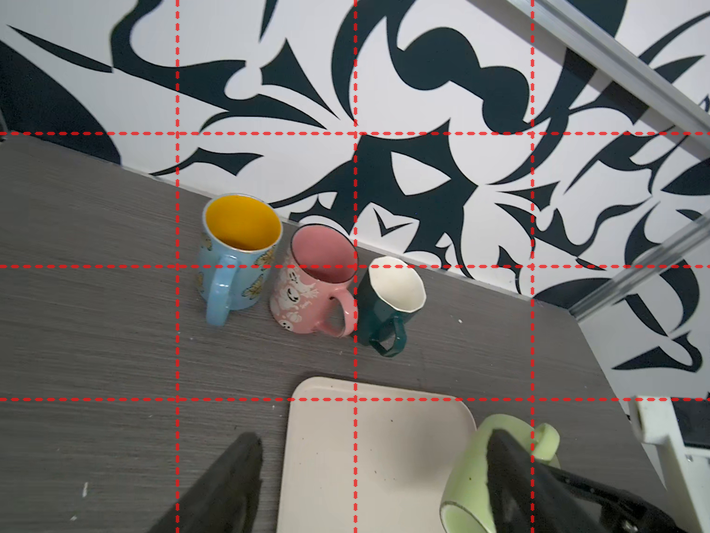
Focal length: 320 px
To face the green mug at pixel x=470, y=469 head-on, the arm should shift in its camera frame down.
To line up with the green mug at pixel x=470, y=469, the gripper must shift right.
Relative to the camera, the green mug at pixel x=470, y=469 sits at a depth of 28cm.
